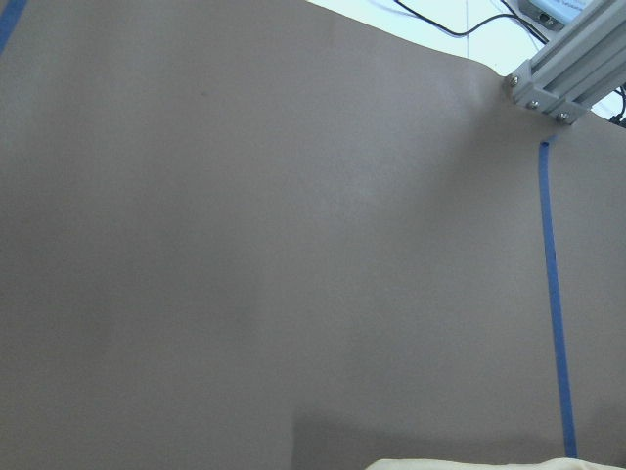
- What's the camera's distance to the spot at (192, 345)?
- around 24.2 cm
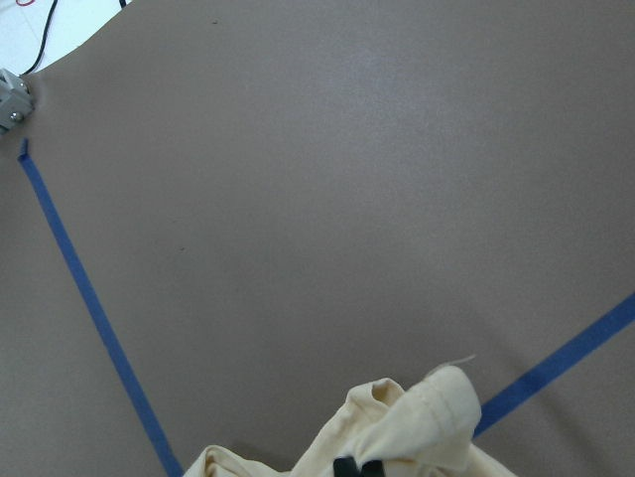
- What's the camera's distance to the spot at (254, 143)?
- around 31.3 cm
